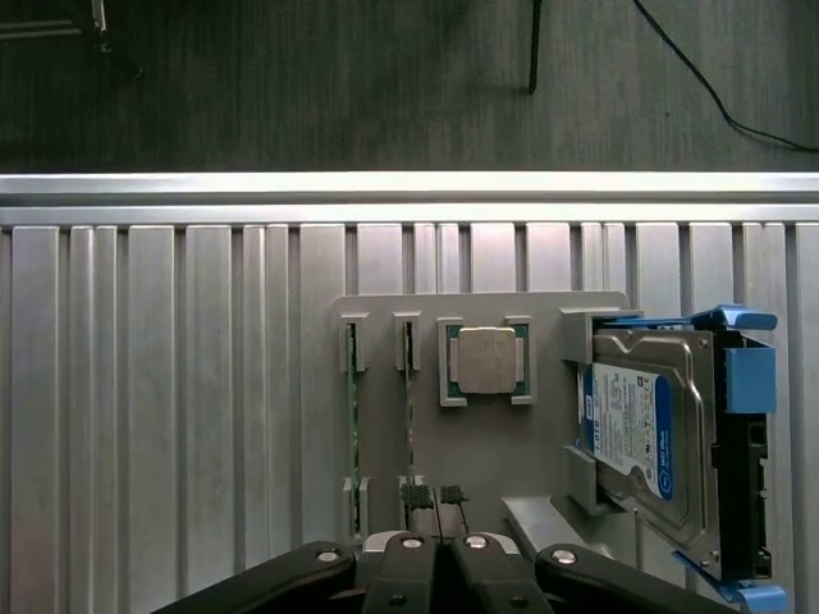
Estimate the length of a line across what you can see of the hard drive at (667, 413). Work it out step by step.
Actual size: about 10.0 cm
Edge pixels: (660, 330), (679, 549)
Apparent size = sqrt((679 - 660)^2 + (549 - 330)^2) = 220 px
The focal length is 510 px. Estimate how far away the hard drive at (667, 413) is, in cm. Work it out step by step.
Distance from the camera = focal length * actual size / apparent size = 510 * 10.0 / 220 = 23.2 cm
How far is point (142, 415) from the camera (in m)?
0.345
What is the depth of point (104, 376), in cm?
34.5
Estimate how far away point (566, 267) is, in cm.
35.8
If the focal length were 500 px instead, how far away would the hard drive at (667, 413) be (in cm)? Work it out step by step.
Distance from the camera = focal length * actual size / apparent size = 500 * 10.0 / 220 = 22.7 cm
